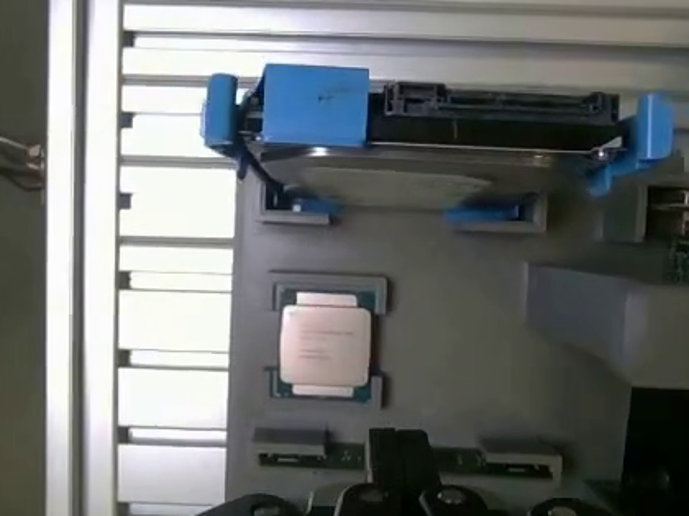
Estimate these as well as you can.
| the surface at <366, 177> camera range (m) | 0.209 |
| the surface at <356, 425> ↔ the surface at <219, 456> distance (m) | 0.072 |
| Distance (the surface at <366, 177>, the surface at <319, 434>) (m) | 0.150 |
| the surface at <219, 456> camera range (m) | 0.324 |
